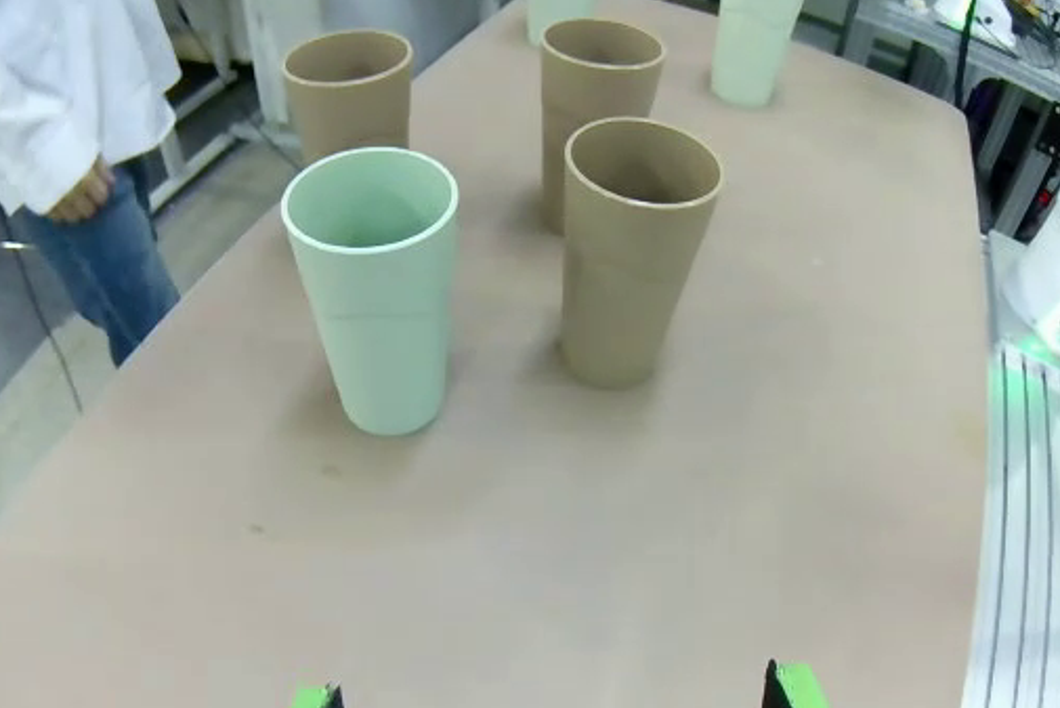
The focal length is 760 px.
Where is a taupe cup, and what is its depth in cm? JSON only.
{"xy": [641, 181], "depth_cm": 44.0}
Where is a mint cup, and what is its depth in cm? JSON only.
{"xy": [372, 213], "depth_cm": 41.3}
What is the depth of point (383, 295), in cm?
36.6
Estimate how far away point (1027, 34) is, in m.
1.42
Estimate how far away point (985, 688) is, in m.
0.52
